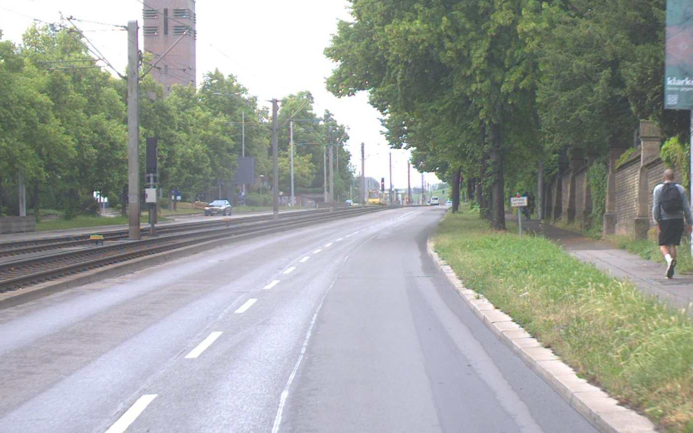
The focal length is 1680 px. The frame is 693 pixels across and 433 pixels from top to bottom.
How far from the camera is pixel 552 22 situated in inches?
2110

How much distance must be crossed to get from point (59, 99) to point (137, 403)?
224 feet

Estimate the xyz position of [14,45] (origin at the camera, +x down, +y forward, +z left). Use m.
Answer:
(-7.94, 78.90, 15.47)

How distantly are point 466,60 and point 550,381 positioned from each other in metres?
41.2

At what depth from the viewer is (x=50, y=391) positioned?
46.0ft

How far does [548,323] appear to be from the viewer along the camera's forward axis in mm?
18371

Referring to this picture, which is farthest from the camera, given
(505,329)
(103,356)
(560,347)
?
(505,329)

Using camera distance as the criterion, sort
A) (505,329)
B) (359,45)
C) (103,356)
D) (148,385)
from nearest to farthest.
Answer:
(148,385)
(103,356)
(505,329)
(359,45)

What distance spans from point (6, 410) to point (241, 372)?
3209 mm

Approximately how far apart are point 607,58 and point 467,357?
33257 millimetres

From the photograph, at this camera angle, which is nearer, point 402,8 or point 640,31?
point 640,31

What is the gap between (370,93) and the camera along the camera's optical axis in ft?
212

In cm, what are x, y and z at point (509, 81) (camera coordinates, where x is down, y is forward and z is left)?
(-438, 5470, -531)

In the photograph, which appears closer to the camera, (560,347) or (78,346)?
(560,347)

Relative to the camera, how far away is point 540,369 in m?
14.9

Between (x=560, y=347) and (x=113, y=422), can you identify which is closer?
(x=113, y=422)

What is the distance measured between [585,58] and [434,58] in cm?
802

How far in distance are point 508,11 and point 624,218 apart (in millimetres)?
9044

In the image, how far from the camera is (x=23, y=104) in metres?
78.3

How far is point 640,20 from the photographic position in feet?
161

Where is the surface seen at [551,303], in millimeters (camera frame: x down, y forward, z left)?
(1052, 20523, -2501)

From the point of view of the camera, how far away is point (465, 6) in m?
57.9

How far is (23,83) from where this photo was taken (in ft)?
263
